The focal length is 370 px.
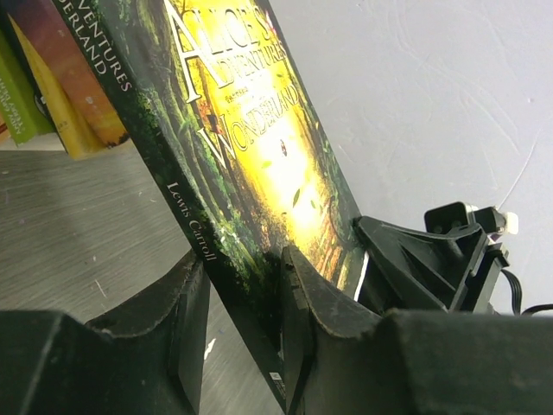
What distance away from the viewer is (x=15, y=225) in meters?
0.24

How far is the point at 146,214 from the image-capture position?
0.36 meters

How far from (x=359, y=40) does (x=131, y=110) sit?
0.53m

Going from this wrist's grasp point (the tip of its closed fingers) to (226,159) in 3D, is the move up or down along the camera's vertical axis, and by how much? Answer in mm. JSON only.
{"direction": "up", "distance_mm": 36}

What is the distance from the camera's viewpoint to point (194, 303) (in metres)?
0.10

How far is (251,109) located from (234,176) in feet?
0.14

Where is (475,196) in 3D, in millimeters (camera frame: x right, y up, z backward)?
(284, 15, -555)

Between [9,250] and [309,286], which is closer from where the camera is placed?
[309,286]

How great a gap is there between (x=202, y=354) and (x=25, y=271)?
18.9 cm

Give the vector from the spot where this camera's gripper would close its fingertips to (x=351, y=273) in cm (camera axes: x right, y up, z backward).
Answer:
(5.7, -2.0, -7.2)

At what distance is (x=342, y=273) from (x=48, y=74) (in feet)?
0.62

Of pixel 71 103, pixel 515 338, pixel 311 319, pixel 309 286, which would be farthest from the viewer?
pixel 71 103

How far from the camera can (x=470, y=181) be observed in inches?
21.75

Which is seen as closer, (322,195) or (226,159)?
(226,159)

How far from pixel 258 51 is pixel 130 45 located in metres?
0.10

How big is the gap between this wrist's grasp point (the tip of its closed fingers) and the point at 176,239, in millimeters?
258

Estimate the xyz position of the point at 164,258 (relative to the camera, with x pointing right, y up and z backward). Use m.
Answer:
(-0.112, -0.051, -0.366)

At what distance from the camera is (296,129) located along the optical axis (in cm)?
20.4

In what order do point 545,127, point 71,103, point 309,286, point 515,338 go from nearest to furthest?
1. point 515,338
2. point 309,286
3. point 71,103
4. point 545,127

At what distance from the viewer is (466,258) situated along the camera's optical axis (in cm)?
27.9

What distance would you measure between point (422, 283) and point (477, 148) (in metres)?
0.36

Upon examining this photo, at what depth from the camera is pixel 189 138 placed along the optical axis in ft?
0.38

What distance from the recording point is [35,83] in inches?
8.08

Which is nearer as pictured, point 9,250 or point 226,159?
point 226,159

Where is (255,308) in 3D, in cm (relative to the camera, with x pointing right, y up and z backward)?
(-0.7, -3.3, -12.4)

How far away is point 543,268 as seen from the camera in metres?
0.55

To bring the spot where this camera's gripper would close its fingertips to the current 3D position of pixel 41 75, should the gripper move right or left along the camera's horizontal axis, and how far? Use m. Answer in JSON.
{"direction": "left", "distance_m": 0.111}
